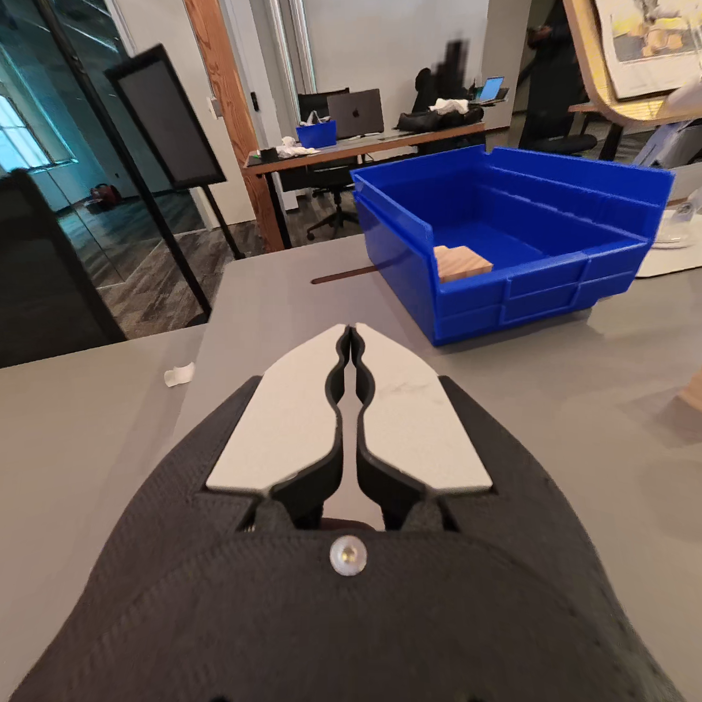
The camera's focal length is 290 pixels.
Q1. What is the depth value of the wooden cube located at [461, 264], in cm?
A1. 27.5 centimeters

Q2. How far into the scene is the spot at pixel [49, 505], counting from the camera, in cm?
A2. 36.3 centimeters

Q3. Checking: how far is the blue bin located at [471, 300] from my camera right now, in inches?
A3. 10.2 inches

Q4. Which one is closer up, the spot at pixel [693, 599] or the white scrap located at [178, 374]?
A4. The spot at pixel [693, 599]

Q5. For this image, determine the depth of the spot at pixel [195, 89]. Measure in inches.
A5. 116.8 inches

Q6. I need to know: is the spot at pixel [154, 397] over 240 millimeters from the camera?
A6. Yes

